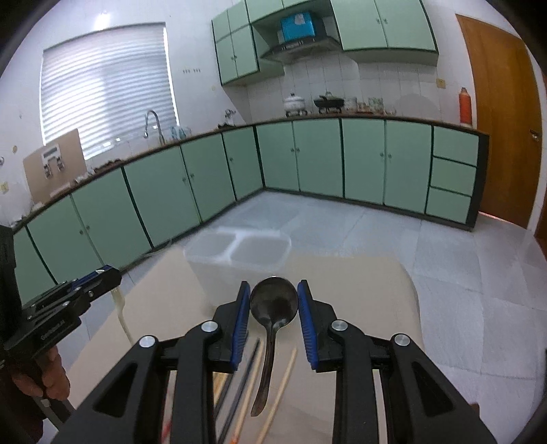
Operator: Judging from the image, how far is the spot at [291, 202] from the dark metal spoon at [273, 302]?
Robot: Roughly 192.5 centimetres
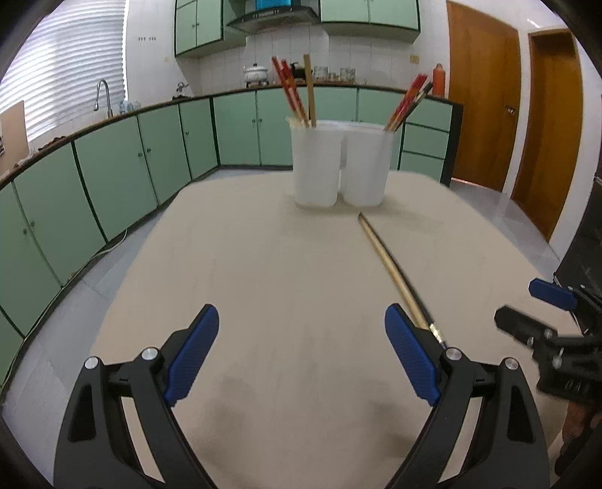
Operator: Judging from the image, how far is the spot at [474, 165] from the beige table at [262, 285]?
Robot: Roughly 265.2 centimetres
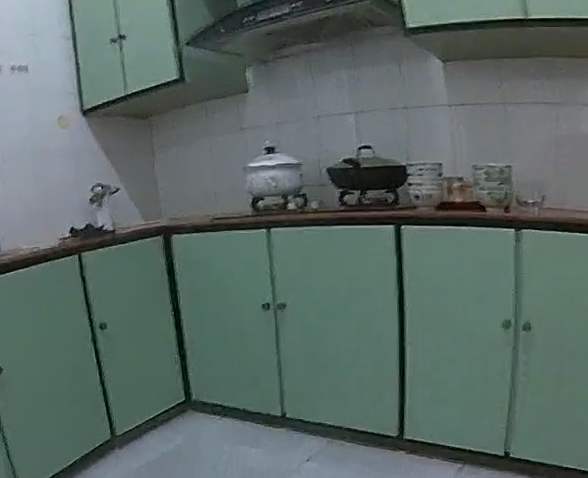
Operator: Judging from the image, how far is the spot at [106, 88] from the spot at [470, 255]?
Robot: Roughly 171.3 centimetres
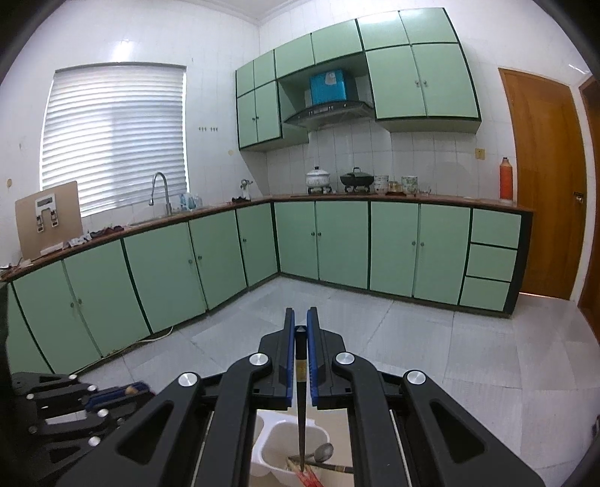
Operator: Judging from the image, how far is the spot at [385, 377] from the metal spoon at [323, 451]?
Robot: Roughly 20.4 centimetres
